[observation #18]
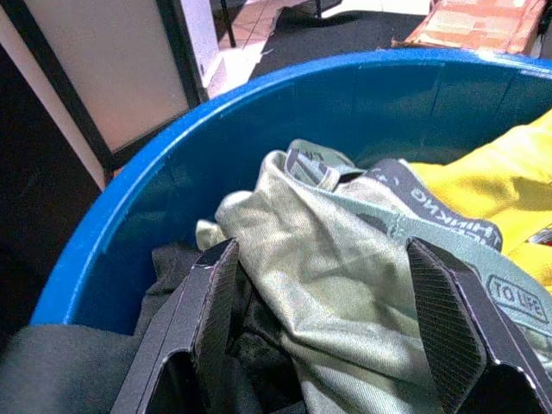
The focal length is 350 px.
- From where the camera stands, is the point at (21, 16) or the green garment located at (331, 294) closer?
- I'd say the green garment located at (331, 294).
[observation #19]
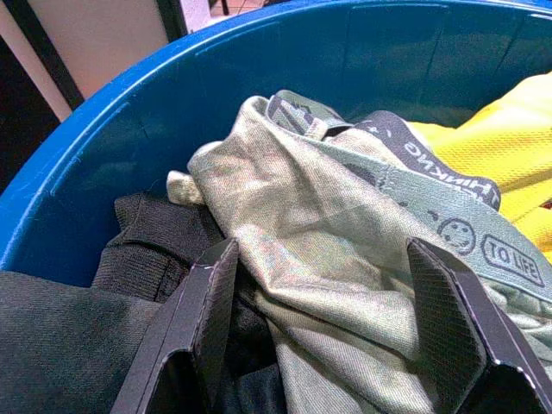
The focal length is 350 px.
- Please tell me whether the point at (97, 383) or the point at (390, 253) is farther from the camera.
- Farther: the point at (390, 253)
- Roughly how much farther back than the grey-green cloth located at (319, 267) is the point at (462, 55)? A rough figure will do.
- About 8 centimeters.
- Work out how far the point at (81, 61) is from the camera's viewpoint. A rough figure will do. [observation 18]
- I'd say 80 centimeters.
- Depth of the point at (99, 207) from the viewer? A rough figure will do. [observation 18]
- Approximately 14 centimeters.
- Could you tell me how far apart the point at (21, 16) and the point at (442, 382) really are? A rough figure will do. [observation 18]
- I'd say 90 centimeters.
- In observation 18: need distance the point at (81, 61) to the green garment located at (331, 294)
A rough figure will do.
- approx 88 centimeters
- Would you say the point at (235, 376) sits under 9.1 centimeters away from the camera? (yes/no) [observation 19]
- no
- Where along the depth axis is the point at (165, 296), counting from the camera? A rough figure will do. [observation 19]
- About 12 centimeters.
